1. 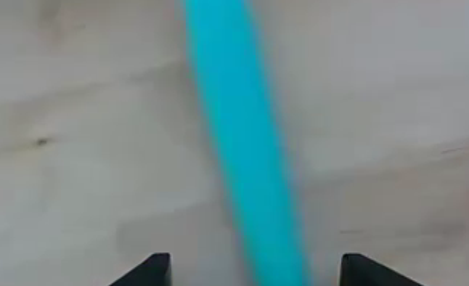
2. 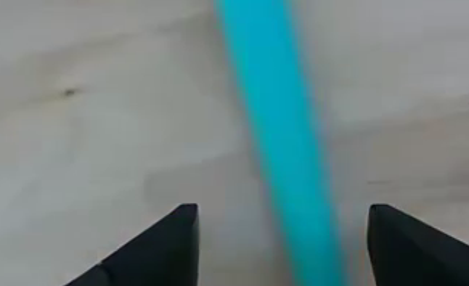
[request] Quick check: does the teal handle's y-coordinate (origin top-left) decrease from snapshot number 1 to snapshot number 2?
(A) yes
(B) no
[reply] (A)
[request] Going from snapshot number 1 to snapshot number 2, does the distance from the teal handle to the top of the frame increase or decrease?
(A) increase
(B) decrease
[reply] (B)
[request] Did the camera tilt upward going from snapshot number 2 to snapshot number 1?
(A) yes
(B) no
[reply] (A)
